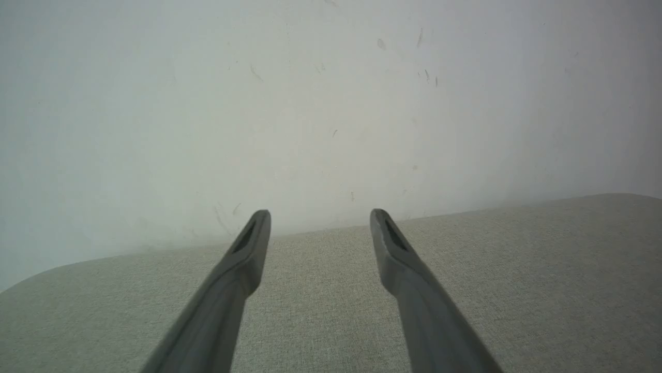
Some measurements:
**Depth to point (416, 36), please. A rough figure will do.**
About 39cm.

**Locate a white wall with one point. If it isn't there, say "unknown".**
(311, 103)

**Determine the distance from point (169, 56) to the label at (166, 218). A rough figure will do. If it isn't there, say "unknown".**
unknown

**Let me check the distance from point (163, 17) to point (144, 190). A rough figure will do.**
About 29cm.

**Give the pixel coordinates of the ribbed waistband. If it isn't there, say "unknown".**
unknown

